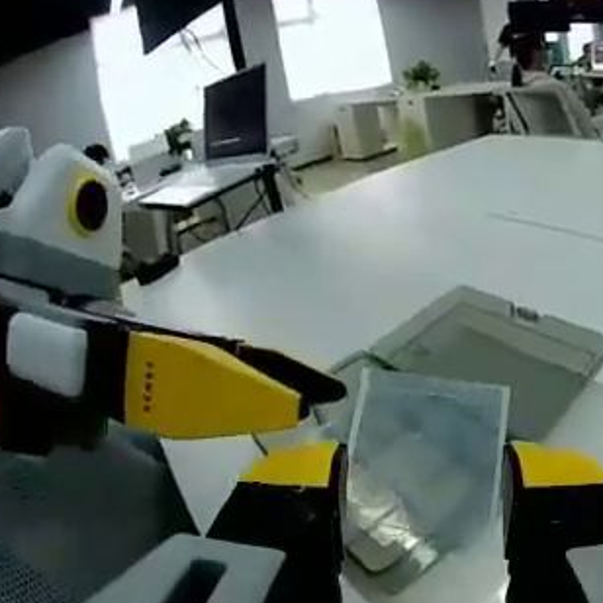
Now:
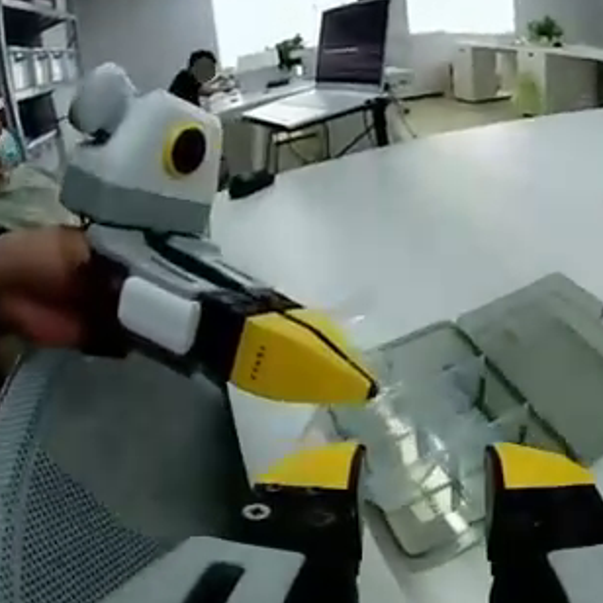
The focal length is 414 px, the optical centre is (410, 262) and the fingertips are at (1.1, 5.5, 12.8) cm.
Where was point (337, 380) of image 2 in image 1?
[259, 398]
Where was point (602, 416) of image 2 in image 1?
[531, 401]
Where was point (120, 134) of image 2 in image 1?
[22, 190]
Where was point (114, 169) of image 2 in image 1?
[18, 222]
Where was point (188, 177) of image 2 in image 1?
[93, 235]
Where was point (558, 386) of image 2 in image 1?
[481, 386]
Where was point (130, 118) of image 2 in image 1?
[31, 173]
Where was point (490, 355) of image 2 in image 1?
[407, 372]
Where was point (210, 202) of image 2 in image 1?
[118, 272]
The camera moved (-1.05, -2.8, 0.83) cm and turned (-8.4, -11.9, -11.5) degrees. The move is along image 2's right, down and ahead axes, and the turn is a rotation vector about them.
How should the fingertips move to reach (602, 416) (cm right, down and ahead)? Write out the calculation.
In image 1: (531, 401)
Lens distortion: too large to triangulate
Depth by eye ≈ 24.0 cm
Right of the camera ≈ 12.7 cm
Down from the camera ≈ 10.2 cm
From the fingertips = (right, down, depth) - fingertips = (12.7, 10.2, 24.0) - (1.1, 5.5, 12.8) = (11.6, 4.7, 11.2) cm
Between the fingers? no
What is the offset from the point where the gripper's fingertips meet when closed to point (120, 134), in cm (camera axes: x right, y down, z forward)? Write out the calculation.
In image 1: (22, 190)
Lens distortion: too large to triangulate
Depth by eye ≈ 13.9 cm
Right of the camera ≈ -12.4 cm
Down from the camera ≈ -5.5 cm
From the fingertips = (right, down, depth) - fingertips = (-12.4, -5.5, 13.9) - (1.1, 5.5, 12.8) = (-13.5, -11.0, 1.1) cm
Between the fingers? no
